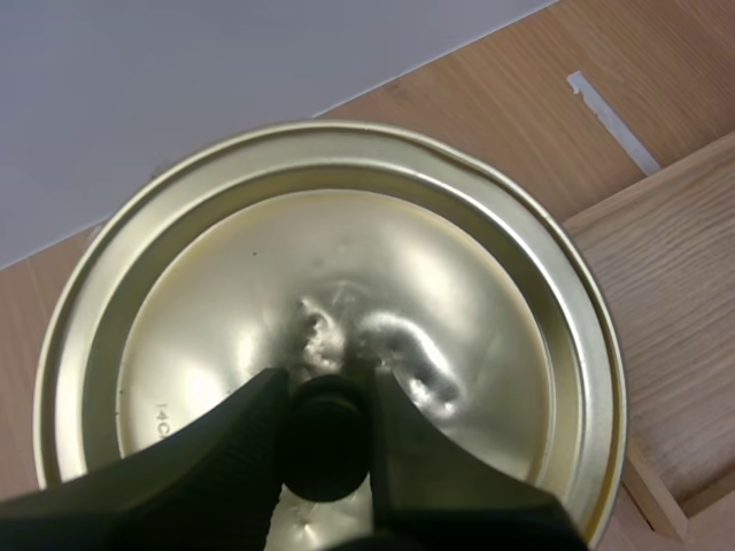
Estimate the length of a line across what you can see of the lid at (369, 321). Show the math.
True size ~ 16.9 cm
Edge pixels: (66, 289), (616, 348)
Apparent size = sqrt((616 - 66)**2 + (348 - 289)**2) = 553 px
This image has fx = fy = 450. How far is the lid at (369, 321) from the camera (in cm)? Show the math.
Distance from the camera = focal length * true size / apparent size = 450 * 16.9 / 553 = 13.8 cm
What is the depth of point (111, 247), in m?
0.138
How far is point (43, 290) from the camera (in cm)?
27.3
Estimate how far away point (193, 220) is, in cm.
14.2
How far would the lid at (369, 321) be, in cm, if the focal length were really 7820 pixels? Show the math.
Distance from the camera = focal length * true size / apparent size = 7820 * 16.9 / 553 = 239.0 cm
